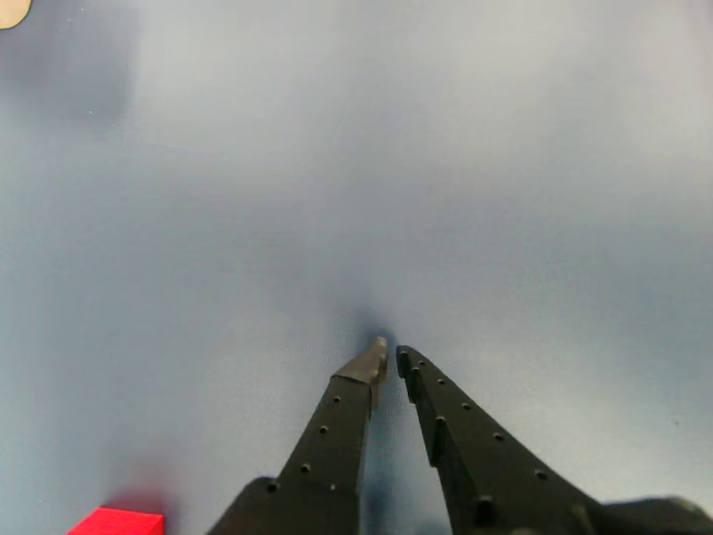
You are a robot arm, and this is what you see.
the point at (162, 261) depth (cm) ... 14.5
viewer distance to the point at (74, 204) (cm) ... 14.5
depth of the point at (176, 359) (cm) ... 14.2
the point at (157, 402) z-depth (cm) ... 14.1
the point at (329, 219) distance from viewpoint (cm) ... 14.6
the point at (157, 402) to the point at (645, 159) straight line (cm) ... 29.5
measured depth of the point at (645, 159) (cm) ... 15.0
